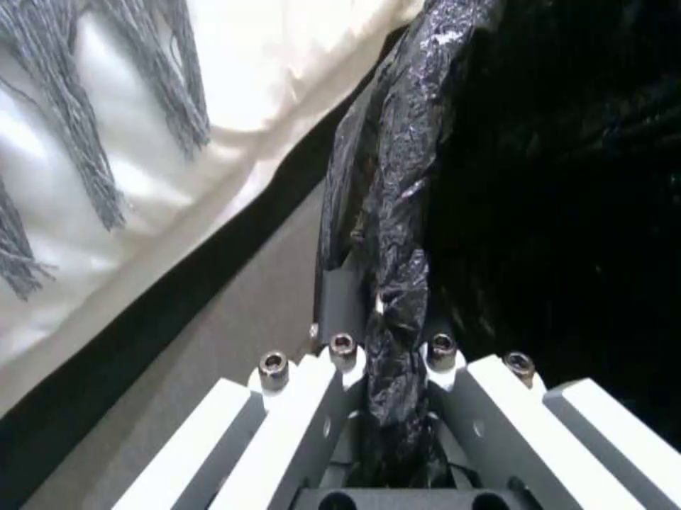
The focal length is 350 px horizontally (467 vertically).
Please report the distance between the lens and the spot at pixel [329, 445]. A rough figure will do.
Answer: Close to 9 cm.
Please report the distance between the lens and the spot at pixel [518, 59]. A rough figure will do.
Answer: Close to 14 cm.
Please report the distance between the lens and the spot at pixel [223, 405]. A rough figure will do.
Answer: Close to 8 cm.
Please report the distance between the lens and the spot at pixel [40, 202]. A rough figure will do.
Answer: Close to 20 cm.
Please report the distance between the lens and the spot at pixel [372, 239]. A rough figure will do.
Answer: Close to 10 cm.
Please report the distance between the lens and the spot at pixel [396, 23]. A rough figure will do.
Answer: Close to 54 cm.
